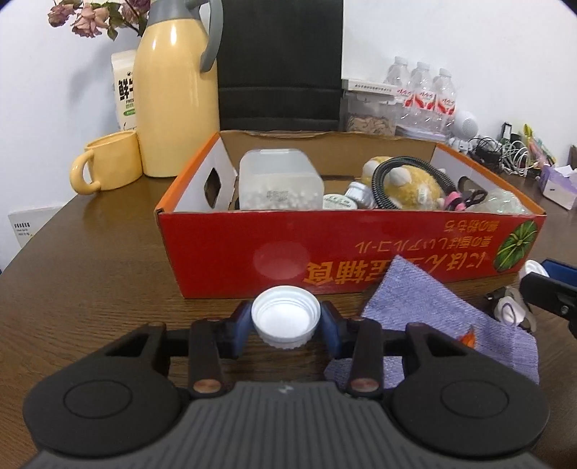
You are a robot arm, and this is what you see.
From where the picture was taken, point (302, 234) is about 153 millimeters away.
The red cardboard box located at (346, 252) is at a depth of 164 millimeters.
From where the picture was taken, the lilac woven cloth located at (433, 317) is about 156 millimeters away.
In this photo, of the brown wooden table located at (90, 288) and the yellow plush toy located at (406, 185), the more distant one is the yellow plush toy.
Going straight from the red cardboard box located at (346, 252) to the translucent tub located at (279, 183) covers 76 millimeters.
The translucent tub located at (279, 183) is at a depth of 201 millimeters.
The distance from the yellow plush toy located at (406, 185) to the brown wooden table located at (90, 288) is 298 millimeters.
